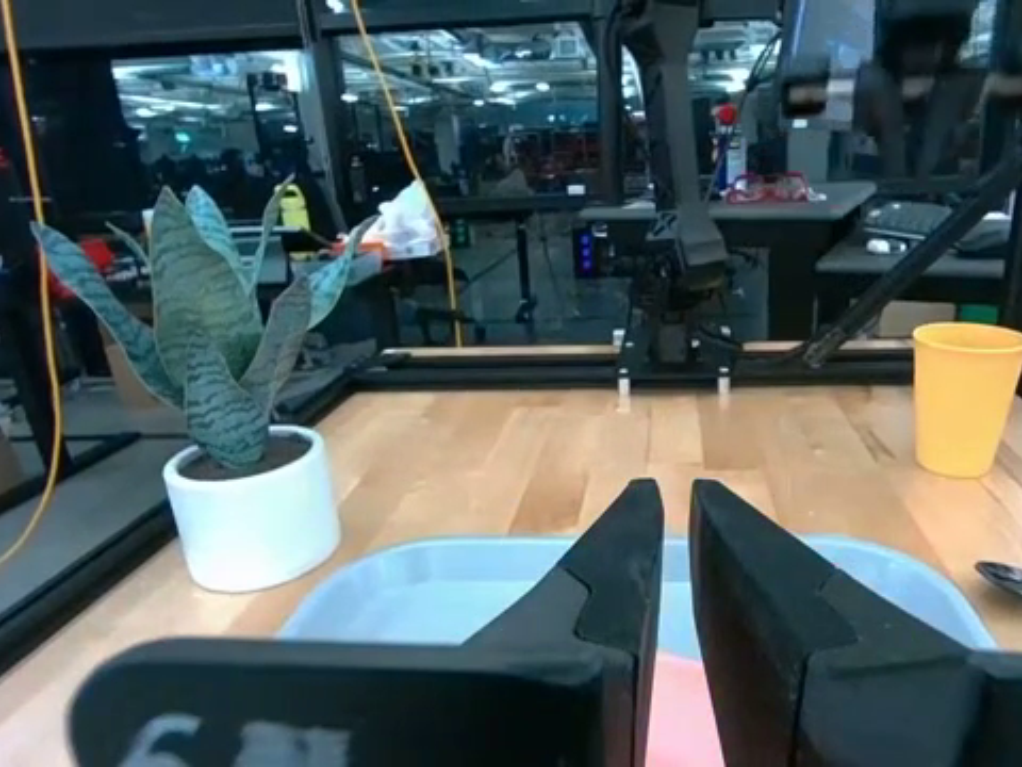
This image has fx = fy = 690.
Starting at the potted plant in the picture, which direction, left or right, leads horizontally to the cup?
Right

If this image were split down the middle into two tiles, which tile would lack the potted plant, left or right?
Right

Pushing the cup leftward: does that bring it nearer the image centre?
Yes

